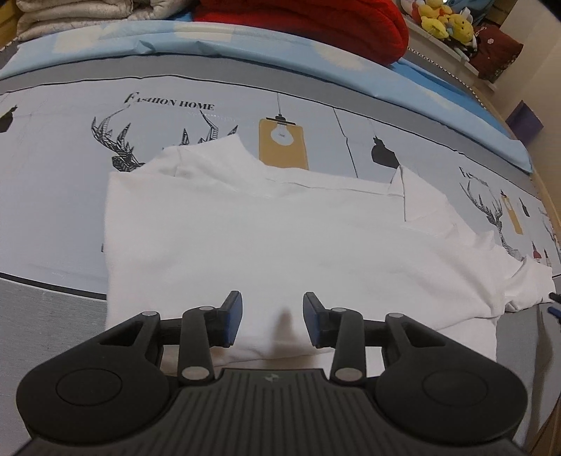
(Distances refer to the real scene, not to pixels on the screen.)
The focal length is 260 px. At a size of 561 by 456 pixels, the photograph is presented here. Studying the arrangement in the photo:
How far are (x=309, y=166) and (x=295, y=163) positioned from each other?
0.058 ft

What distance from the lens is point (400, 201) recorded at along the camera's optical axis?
12.55 inches

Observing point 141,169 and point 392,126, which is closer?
point 141,169

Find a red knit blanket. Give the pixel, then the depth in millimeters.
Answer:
(315, 21), 464 millimeters

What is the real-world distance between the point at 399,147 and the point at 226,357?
403 millimetres

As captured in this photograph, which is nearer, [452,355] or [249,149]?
[452,355]

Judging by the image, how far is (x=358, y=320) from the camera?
92 millimetres

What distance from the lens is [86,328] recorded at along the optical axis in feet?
0.513

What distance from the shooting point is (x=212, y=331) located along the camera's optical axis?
0.309 ft

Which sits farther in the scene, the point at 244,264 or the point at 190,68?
the point at 190,68

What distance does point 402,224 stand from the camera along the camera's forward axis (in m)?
0.299

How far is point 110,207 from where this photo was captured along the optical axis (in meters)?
0.207

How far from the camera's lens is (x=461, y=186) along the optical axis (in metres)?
0.401

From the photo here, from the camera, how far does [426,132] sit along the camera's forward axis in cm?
45.8

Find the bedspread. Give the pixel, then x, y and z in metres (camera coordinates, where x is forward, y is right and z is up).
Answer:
(70, 147), at (0.222, -0.238, 0.100)

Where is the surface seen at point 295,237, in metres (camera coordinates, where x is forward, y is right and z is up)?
(0.247, 0.019, -0.003)

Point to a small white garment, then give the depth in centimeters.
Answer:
[280, 239], 24.3 centimeters

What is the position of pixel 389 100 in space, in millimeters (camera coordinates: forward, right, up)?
(468, 248, 288)

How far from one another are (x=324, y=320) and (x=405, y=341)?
0.037 metres

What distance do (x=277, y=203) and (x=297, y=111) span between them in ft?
0.578
